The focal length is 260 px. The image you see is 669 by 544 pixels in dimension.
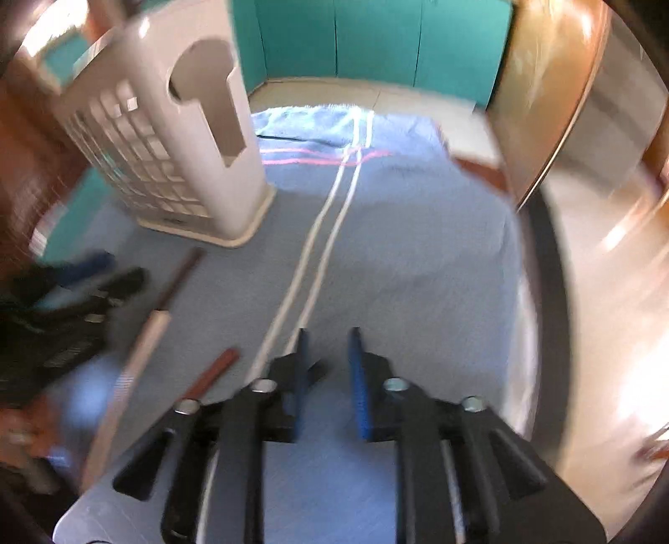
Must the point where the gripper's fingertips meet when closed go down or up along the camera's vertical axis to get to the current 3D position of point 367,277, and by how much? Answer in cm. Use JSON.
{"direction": "up", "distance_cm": 3.4}

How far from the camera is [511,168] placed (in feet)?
2.490

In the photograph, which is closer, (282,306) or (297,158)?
(282,306)

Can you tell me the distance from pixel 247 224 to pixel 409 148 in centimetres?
13.2

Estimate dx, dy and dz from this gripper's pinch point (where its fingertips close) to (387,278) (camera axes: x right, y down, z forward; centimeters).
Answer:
(3.0, -3.3, 0.8)

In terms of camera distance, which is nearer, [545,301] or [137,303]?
[137,303]

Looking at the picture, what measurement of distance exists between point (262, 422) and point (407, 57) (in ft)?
4.728

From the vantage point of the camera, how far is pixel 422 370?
4.51 inches

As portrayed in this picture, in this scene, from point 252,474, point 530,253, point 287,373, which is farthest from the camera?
point 530,253

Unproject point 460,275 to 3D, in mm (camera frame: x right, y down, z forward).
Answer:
(73, 2, 132)

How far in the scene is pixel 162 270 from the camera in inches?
6.05

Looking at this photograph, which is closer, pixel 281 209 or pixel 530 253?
pixel 281 209

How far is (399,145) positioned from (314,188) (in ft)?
0.248

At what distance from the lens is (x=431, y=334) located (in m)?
0.122

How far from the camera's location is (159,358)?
4.88 inches

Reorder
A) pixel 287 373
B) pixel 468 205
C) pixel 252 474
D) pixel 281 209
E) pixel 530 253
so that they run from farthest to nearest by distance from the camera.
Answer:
pixel 530 253 → pixel 281 209 → pixel 468 205 → pixel 287 373 → pixel 252 474

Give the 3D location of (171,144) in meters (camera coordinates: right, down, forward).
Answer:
(-0.080, -0.064, 0.100)

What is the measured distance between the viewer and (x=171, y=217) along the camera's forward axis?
161 mm

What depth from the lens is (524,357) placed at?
11.4cm

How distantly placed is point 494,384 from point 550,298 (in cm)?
71.9

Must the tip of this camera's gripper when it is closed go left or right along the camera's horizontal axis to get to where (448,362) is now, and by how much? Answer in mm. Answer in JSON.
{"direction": "right", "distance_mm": 59}

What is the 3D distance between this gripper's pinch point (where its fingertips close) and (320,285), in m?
0.032

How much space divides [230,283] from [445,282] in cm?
12.5

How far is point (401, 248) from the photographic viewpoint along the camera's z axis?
0.144m

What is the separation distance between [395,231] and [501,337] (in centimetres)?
8.9

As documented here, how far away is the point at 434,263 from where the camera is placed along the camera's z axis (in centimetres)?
13.7

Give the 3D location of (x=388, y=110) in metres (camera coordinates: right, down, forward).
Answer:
(0.263, -0.733, 0.979)
